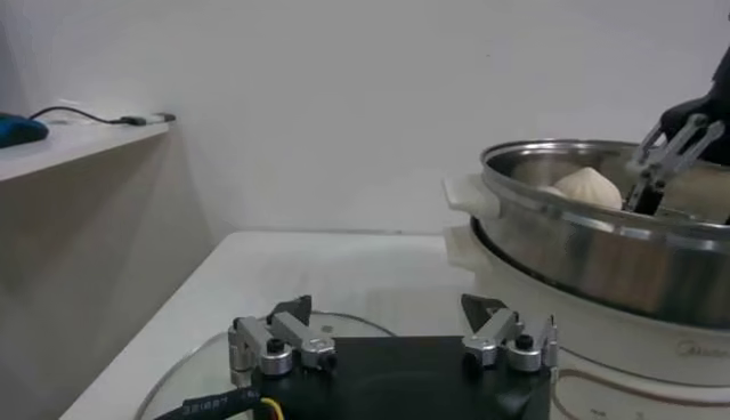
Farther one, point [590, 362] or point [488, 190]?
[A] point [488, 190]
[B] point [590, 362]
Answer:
A
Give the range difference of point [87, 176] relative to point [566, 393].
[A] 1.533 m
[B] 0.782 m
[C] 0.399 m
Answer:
C
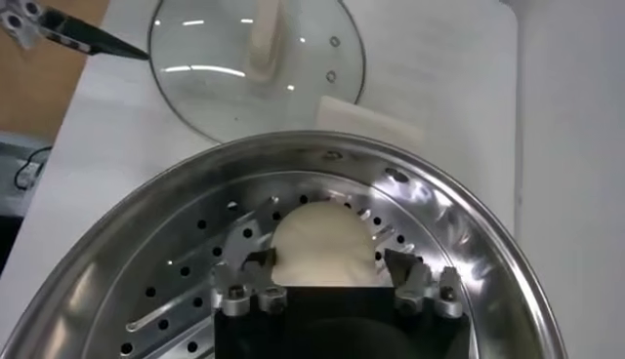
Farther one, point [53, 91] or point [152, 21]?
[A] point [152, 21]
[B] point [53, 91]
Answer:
B
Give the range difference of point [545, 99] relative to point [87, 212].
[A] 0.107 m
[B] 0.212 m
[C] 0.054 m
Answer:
A
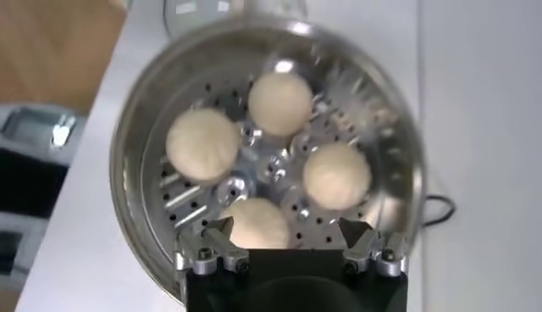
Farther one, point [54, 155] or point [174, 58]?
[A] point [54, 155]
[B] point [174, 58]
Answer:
A
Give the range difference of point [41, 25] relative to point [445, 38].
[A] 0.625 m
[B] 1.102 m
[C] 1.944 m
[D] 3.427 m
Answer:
A
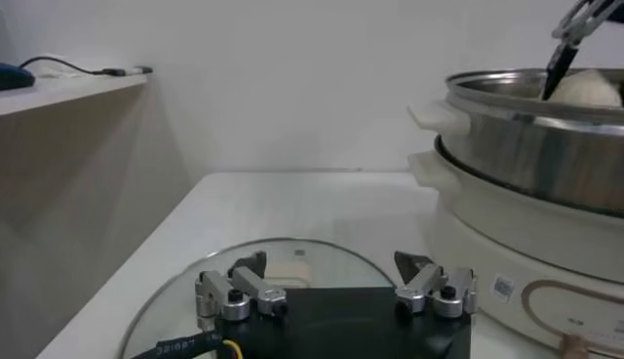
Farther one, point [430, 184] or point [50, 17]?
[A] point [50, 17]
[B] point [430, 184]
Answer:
A
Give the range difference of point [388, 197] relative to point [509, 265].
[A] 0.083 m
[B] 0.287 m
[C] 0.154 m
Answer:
B
